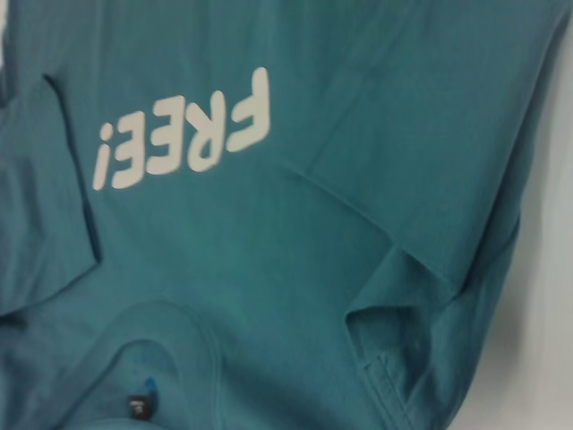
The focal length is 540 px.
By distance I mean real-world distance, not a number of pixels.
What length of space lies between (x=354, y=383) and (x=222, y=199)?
0.449 ft

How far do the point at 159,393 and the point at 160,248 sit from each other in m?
0.09

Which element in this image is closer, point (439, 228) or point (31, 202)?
point (439, 228)

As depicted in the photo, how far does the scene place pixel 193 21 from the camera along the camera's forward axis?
373mm

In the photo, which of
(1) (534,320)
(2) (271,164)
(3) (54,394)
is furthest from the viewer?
(3) (54,394)

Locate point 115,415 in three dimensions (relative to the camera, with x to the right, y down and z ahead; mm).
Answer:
(-117, 132, 366)

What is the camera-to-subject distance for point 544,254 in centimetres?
22.5

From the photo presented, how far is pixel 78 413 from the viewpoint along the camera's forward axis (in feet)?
1.27

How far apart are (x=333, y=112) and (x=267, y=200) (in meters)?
0.06

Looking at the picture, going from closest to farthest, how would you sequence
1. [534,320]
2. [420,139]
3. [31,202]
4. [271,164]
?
[534,320]
[420,139]
[271,164]
[31,202]

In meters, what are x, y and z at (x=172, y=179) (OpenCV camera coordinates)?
(-0.080, -0.026, 0.366)

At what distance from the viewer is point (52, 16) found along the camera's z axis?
0.49 metres

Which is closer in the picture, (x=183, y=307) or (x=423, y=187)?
(x=423, y=187)

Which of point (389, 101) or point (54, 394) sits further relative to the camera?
point (54, 394)

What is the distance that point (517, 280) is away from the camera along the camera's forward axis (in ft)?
0.76

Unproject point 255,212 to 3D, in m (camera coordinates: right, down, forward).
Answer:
(-0.021, -0.003, 0.316)

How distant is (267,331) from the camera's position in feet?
0.98

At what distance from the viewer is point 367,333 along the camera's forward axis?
26.2cm

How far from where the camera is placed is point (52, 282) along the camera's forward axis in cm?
43.1

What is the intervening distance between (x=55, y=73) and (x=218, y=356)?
1.002ft

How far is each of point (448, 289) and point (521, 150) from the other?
0.224 ft

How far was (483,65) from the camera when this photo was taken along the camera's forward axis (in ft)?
0.79

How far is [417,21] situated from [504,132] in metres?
0.07
